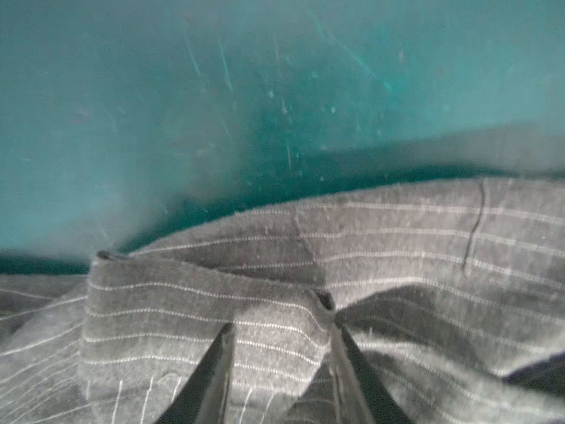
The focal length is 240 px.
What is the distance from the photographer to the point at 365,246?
0.344 ft

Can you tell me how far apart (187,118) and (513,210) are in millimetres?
146

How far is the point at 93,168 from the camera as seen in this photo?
98 millimetres

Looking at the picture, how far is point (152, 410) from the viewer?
0.341ft

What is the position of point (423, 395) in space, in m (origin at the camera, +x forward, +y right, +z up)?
(0.107, 0.063, -0.076)

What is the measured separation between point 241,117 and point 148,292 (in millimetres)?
77

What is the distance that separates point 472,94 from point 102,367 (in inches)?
7.36

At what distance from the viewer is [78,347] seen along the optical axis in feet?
0.368

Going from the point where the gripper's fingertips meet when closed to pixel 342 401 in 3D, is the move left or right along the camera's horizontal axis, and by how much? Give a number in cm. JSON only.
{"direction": "right", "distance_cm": 2.2}

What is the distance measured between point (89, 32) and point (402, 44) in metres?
0.116

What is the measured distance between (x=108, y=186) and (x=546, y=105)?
0.188 m

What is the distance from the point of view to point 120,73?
0.291 ft

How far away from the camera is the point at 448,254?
106 millimetres

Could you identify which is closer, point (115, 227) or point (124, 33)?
point (124, 33)

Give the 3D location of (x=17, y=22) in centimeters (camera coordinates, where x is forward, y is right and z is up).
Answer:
(8.3, -9.4, 6.3)

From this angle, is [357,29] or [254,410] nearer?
[357,29]

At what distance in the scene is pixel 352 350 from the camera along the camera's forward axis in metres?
0.082

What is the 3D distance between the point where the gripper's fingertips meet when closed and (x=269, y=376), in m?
0.021

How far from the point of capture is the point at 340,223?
0.104 meters

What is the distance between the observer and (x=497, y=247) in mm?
105

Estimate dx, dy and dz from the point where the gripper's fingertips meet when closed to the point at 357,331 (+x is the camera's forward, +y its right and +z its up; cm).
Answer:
(1.1, 3.4, -0.1)

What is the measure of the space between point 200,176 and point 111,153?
1.43 inches

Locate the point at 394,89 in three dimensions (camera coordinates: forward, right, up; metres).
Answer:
(0.094, 0.045, 0.046)

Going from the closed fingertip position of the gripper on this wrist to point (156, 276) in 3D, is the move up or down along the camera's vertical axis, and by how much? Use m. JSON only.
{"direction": "up", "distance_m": 0.024}
